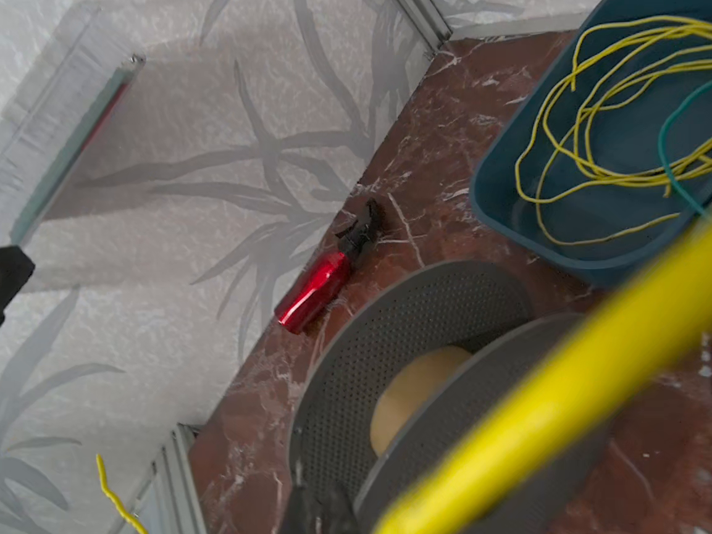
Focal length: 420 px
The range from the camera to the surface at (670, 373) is 30.1 centimeters.
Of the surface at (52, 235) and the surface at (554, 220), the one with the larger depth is the surface at (52, 235).
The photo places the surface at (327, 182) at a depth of 67.6 centimeters.
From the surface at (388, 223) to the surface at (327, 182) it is 17.5 centimeters.
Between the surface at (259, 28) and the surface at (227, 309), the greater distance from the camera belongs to the surface at (227, 309).
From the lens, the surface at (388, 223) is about 54.5 centimeters away.
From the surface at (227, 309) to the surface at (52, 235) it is 26.2 centimeters.
